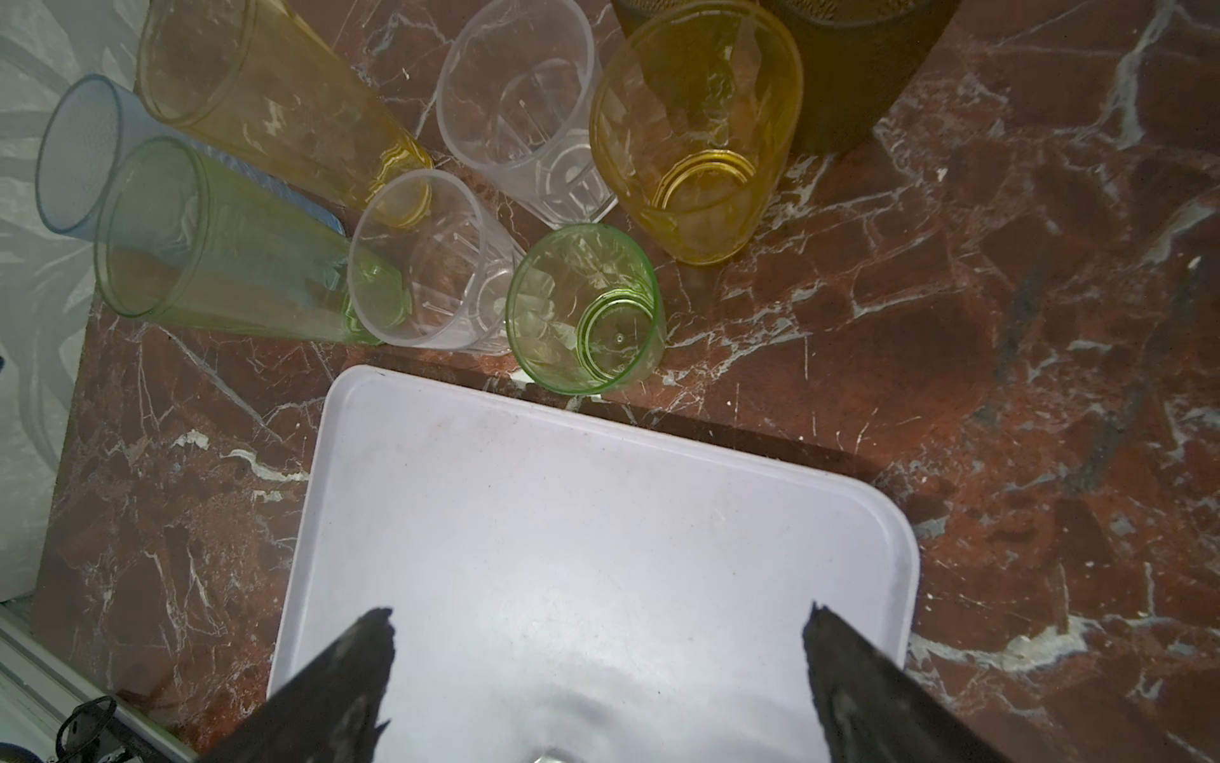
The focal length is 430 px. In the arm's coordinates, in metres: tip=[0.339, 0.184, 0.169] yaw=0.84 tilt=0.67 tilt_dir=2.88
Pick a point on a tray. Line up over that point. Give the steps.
Tray: pixel (599, 568)
Where the gripper would land: (693, 517)
Gap right in the picture: about -0.056 m
Gap up in the picture: about -0.031 m
Picture right, in the arm's axes = (cos(yaw), sin(yaw)) = (cos(0.84), sin(0.84)) = (0.667, 0.745)
Picture up, in the arm's axes = (-sin(yaw), cos(yaw)) = (-0.745, 0.667)
Move = gap right * picture right + gap up * picture up = -0.056 * (0.667, 0.745) + (-0.031) * (-0.745, 0.667) = (-0.014, -0.062) m
Goal = tip + move = (0.339, 0.184) + (-0.014, -0.062) = (0.325, 0.122) m
Distance to move = sqrt((-0.014)^2 + (-0.062)^2) = 0.064 m
Already lined up (within 0.02 m)? 0.064 >= 0.02, so no
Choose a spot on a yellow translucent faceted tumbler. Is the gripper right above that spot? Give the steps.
Yellow translucent faceted tumbler: pixel (239, 77)
Where the gripper would land: (693, 517)
Gap right in the picture: about -0.181 m
Gap up in the picture: about 0.192 m
Picture right, in the arm's axes = (cos(yaw), sin(yaw)) = (cos(0.84), sin(0.84)) = (0.667, 0.745)
Picture up, in the arm's axes = (-sin(yaw), cos(yaw)) = (-0.745, 0.667)
Move = gap right * picture right + gap up * picture up = -0.181 * (0.667, 0.745) + 0.192 * (-0.745, 0.667) = (-0.264, -0.007) m
Goal = tip + move = (0.339, 0.184) + (-0.264, -0.007) = (0.075, 0.177) m
Distance to move = sqrt((-0.264)^2 + (-0.007)^2) = 0.264 m
Lined up (within 0.02 m)? 0.264 >= 0.02, so no
